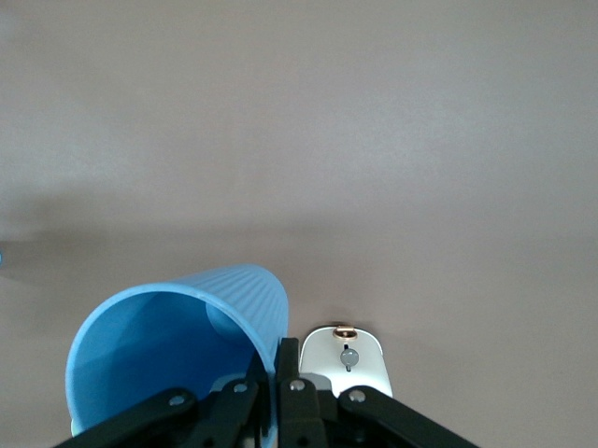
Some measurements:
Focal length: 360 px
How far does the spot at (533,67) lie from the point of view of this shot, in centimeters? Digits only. 54
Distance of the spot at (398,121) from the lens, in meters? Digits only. 0.57
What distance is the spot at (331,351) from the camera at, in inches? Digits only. 21
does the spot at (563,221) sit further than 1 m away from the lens Nope.
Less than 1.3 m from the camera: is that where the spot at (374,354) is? Yep.
